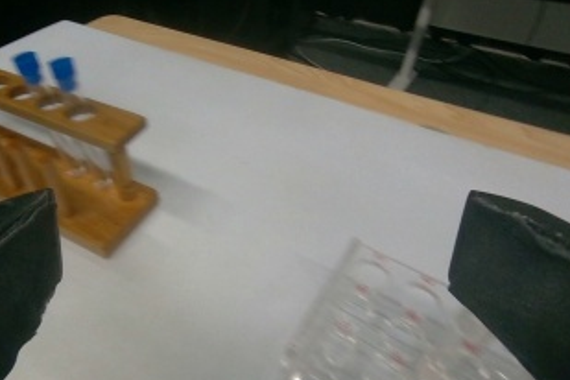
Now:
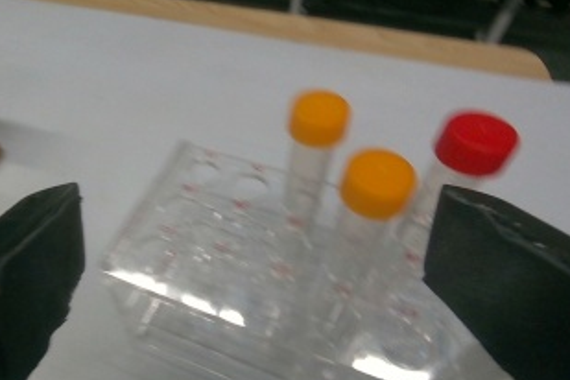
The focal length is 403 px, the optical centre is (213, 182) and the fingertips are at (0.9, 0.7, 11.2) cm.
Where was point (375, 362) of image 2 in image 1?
out of view
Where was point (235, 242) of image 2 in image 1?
[408, 354]
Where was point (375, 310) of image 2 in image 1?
out of view
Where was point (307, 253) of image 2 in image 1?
out of view
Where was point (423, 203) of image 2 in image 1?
out of view
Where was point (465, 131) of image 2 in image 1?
out of view
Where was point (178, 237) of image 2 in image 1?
[353, 337]
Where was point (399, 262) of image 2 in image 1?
out of view
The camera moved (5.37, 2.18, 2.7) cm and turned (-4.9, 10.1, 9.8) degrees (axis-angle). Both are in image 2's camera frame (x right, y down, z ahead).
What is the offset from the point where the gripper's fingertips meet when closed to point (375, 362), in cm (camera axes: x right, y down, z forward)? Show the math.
In image 1: out of view, so can't triangulate
Depth ≈ 13.2 cm
Right of the camera = (x - centre x) × depth / focal length = (375 - 213) × 13.2 / 403 = 5.3 cm
Down from the camera = (y - centre y) × depth / focal length = (362 - 182) × 13.2 / 403 = 5.9 cm
From the fingertips = (right, down, depth) - fingertips = (5.3, 5.9, 13.2) - (0.9, 0.7, 11.2) = (4.4, 5.2, 2.0) cm
Would closing now pinch that exact spot? no
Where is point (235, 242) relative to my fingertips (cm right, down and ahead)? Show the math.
In image 1: (408, 354)
Lens distortion: small
Without the rotation = (408, 354) rotated by (4.9, -10.1, -9.8) degrees = (343, 278)
Shift in x = 343 - 235 = 108 px
Pixels from centre = 343 - 213 = 130 px
Depth = (focal length × move right - pixels from centre × move ahead) / shift = (403 × 5.37 - 130 × 2.7) / 108 = (2164.11 - 351) / 108 = 1813.11 / 108 = 16.8 cm
Right of the camera = (x - centre x) × depth / focal length = (235 - 213) × 16.8 / 403 = 0.9 cm
Down from the camera = (y - centre y) × depth / focal length = (242 - 182) × 16.8 / 403 = 2.5 cm
From the fingertips = (right, down, depth) - fingertips = (0.9, 2.5, 16.8) - (0.9, 0.7, 11.2) = (0.0, 1.8, 5.6) cm
Would closing now pinch that exact spot? no
